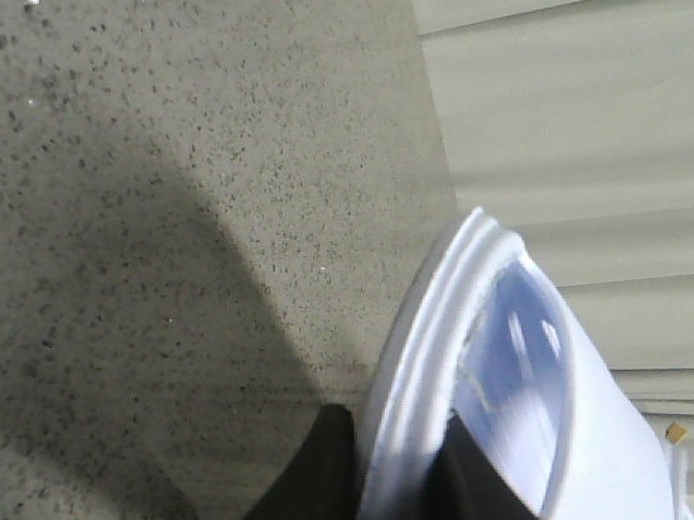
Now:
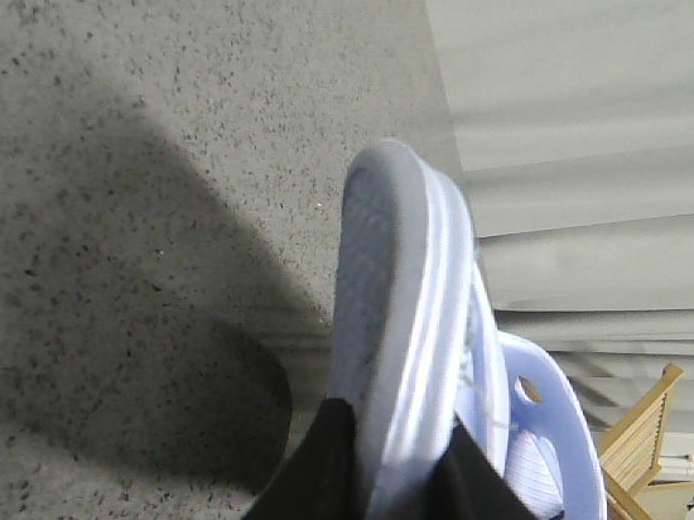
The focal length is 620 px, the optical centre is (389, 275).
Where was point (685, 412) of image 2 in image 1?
[692, 473]
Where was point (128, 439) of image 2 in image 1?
[130, 505]
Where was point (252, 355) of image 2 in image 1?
[253, 418]
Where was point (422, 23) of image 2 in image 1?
[424, 92]
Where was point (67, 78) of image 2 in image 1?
[91, 161]
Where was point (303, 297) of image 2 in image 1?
[304, 359]
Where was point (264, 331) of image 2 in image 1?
[265, 393]
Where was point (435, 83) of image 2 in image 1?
[437, 148]
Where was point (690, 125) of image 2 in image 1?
[685, 190]
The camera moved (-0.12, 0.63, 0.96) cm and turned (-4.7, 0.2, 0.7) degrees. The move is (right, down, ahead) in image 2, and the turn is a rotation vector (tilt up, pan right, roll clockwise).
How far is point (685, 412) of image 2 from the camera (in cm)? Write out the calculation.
Match in image 1: (692, 473)
Lens distortion: small
With the camera's turn undone = (692, 473) rotated by (4.7, -0.2, -0.7) degrees = (685, 414)
Shift in y = 414 − 412 = 2 px, too small to triangulate
Depth ≈ 120.5 cm
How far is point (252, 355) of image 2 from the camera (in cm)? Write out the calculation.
Match in image 1: (253, 418)
Lens distortion: small
With the camera's turn undone = (253, 418) rotated by (4.7, -0.2, -0.7) degrees = (254, 367)
Shift in y = 367 − 355 = 12 px
Pixels from centre = 367 − 275 = 92 px
Depth = (focal length × move down − pixels from centre × move ahead) ÷ shift = (620 × 0.63 − 92 × 0.96) ÷ 12 = (390.6 − 88.32) ÷ 12 = 302.28 ÷ 12 = 25.2 cm
